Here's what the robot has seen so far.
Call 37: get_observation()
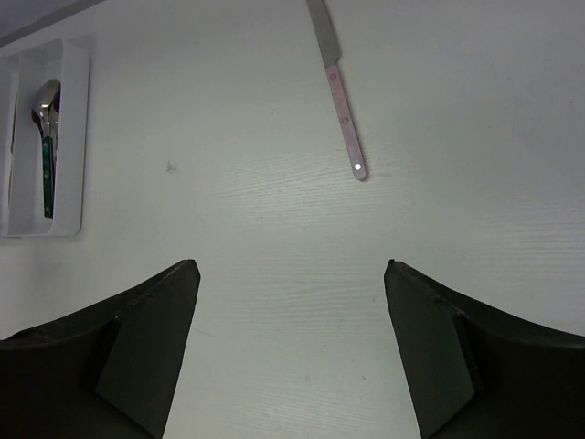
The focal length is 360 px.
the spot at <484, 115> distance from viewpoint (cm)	29
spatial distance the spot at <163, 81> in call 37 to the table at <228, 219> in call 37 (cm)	20
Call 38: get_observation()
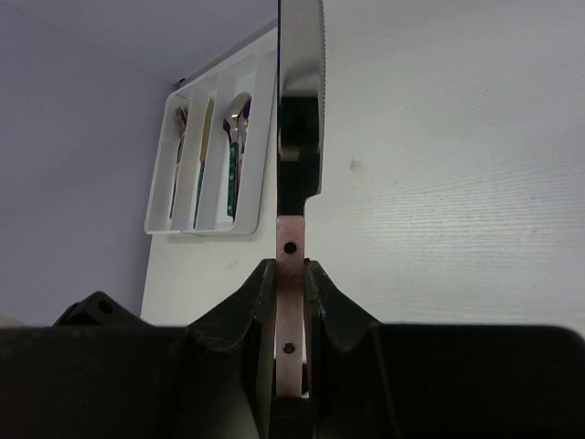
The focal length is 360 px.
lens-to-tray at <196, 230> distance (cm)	53
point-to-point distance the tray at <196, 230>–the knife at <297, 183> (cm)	42
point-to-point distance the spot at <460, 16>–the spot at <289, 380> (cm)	36
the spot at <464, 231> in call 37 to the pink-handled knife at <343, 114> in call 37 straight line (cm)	15
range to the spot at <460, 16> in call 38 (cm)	34
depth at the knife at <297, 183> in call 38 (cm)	14
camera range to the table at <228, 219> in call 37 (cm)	38
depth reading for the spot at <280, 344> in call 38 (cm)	15
